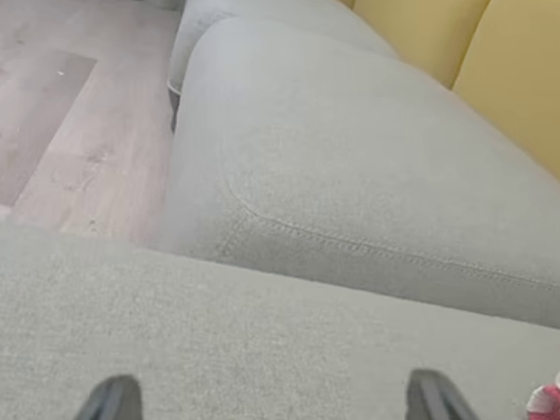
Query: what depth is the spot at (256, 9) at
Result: 182.3cm
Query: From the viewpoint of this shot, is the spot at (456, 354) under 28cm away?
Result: No
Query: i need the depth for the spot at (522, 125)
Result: 134.2cm
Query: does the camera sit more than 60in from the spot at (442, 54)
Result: Yes
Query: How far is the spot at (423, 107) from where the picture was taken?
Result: 118.8cm
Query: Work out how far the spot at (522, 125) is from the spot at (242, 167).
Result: 78.7cm
